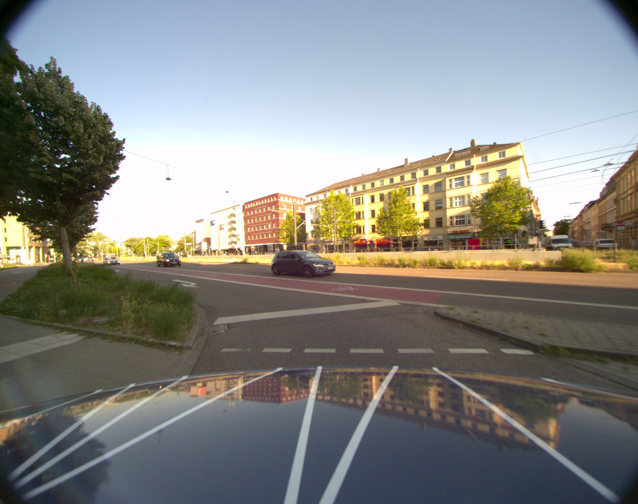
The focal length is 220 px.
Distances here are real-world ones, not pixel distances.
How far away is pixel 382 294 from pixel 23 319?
9508 mm

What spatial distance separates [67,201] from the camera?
23.6 ft

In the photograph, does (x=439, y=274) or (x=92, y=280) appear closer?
(x=439, y=274)

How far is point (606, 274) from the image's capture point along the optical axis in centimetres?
863

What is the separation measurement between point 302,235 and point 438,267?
4762cm

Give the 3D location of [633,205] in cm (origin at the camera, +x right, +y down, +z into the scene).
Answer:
(4743, -744, 3392)

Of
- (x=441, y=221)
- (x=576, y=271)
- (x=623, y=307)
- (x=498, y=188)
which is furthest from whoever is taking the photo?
(x=441, y=221)

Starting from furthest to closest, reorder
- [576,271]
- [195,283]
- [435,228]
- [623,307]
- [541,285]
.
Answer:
[435,228] > [195,283] > [576,271] > [541,285] > [623,307]

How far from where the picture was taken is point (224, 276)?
50.0ft

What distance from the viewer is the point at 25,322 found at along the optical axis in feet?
17.0

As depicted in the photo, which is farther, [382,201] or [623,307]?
[382,201]

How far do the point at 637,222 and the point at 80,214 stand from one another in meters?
58.1

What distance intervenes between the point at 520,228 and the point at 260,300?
43.5m

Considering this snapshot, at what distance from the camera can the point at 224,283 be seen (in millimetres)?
11969

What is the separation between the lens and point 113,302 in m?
7.02

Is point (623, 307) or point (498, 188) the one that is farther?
point (498, 188)

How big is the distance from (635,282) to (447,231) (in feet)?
121

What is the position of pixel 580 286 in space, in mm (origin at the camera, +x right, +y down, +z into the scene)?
(8643, 1050, 7446)

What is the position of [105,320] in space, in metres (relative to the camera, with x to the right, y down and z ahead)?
(-4.62, 1.43, 4.82)

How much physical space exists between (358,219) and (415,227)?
53.9 ft

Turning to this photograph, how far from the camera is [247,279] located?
13.0 meters

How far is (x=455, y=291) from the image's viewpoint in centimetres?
762

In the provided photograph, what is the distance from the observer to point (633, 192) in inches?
1312
